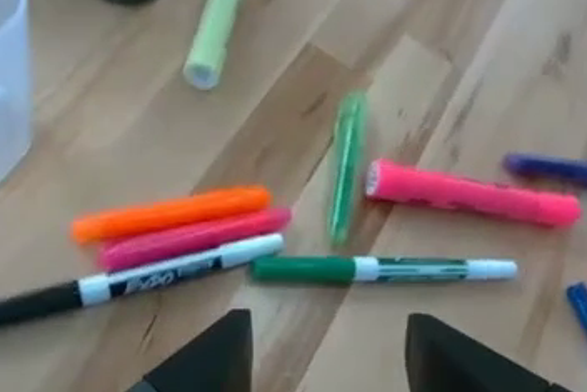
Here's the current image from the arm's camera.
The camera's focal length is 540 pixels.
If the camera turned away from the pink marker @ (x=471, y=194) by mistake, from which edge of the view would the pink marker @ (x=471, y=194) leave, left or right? right
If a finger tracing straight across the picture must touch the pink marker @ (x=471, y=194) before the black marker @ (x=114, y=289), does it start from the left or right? right
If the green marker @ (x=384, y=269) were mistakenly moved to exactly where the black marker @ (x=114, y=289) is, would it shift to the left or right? left
